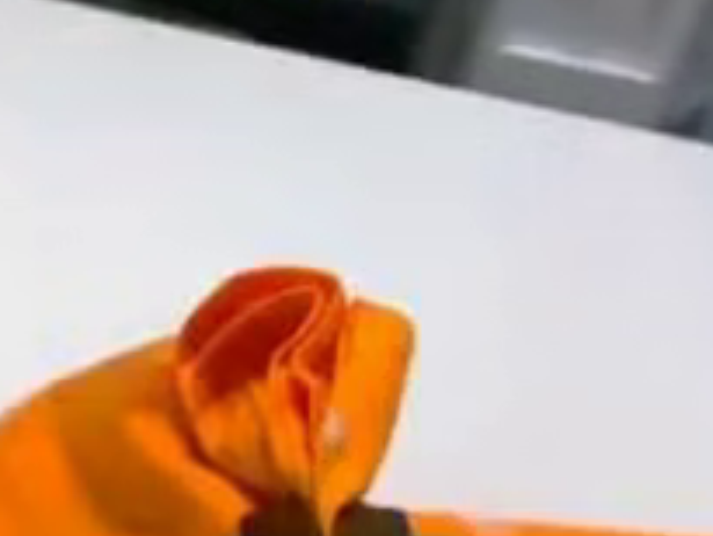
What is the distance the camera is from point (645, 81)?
1.724 metres

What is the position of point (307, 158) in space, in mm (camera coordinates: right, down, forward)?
(-26, -56, 593)

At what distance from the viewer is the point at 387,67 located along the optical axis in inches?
79.56

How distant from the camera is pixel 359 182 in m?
0.585

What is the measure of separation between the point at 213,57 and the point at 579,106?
1156 millimetres

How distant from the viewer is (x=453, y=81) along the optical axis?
1800 mm

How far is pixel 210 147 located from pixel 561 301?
0.619ft

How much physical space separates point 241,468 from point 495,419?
8.33 inches

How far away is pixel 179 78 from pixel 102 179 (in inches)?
4.79

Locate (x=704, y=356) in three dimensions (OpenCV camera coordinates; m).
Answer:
(0.155, 0.040, 0.531)

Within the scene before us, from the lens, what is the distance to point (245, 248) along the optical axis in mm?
514

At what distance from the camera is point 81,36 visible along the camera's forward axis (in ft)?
2.136

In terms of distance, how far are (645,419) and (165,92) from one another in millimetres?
304

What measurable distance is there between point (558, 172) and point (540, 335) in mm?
160

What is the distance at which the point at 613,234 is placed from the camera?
0.602 metres

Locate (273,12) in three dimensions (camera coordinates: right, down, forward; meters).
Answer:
(-0.150, -0.448, 2.008)

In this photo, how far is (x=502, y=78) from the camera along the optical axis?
5.651 feet

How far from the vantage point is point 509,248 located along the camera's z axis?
56.8 cm
